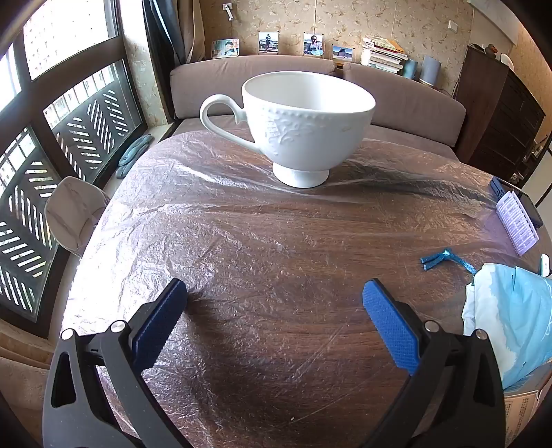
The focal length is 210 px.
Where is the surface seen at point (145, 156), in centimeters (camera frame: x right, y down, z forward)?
(-13.7, -7.3, 18.7)

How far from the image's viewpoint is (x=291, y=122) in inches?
3.81

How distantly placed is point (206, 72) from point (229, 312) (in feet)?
4.018

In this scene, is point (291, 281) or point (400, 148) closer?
point (291, 281)

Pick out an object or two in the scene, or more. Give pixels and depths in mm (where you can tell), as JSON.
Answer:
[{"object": "white embossed teacup", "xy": [304, 123], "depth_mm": 96}, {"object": "plastic-covered wooden table", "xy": [258, 247], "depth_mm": 127}, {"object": "small blue glittery clip", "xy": [436, 259], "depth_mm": 118}, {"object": "window", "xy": [51, 138]}]

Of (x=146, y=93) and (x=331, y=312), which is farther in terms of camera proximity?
(x=146, y=93)

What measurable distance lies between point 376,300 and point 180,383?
0.109m

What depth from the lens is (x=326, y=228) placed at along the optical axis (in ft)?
0.446

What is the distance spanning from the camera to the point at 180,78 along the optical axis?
2.955 ft

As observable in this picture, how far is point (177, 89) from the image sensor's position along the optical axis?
953 mm

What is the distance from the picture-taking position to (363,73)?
849 millimetres

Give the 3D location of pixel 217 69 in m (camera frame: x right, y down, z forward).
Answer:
(-0.302, -0.836, 0.878)

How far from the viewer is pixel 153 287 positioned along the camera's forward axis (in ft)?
0.361

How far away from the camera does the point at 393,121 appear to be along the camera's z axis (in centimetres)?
102.0

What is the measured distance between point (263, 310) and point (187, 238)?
68 mm

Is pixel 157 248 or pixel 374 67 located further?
pixel 374 67

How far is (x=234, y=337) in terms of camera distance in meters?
0.097

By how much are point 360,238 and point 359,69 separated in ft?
3.829
